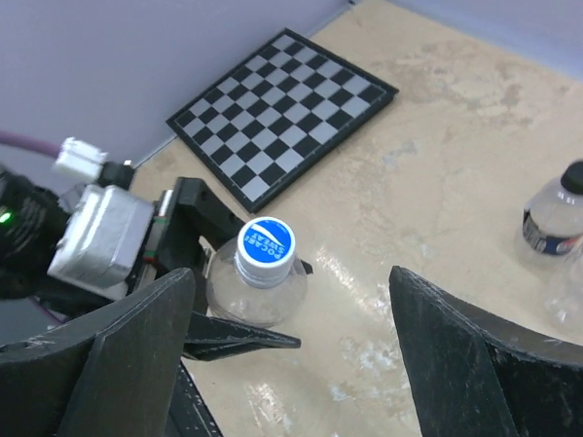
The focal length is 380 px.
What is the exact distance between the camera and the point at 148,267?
230 mm

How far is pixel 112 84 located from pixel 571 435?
29.88 inches

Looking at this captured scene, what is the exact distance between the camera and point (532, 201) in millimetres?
400

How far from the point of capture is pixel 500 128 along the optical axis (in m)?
0.56

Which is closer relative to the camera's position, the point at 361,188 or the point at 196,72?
the point at 361,188

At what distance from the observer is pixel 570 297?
42.1 cm

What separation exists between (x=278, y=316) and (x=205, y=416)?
0.31 metres

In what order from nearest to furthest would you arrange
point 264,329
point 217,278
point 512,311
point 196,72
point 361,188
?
point 217,278 → point 264,329 → point 512,311 → point 361,188 → point 196,72

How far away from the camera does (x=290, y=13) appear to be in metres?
0.80

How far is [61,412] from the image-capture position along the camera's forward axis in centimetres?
6.3

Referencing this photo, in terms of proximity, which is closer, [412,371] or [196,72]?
[412,371]

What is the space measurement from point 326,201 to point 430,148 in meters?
0.18

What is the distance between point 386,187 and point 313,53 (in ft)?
1.08

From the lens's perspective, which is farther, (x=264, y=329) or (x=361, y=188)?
(x=361, y=188)

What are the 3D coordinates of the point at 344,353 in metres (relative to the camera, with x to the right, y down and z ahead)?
(0.064, 0.165, 0.461)

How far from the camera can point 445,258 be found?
1.598 ft

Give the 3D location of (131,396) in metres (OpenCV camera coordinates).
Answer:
(-0.038, 0.043, 0.090)

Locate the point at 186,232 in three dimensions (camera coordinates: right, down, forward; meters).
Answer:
(-0.070, 0.009, 0.255)

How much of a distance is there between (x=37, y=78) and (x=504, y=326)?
72.1cm

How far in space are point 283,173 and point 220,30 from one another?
1.109 feet

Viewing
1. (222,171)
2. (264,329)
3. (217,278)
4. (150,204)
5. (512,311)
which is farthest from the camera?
(222,171)

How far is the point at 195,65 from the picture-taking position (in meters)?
0.74

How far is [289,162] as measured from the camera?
611 millimetres
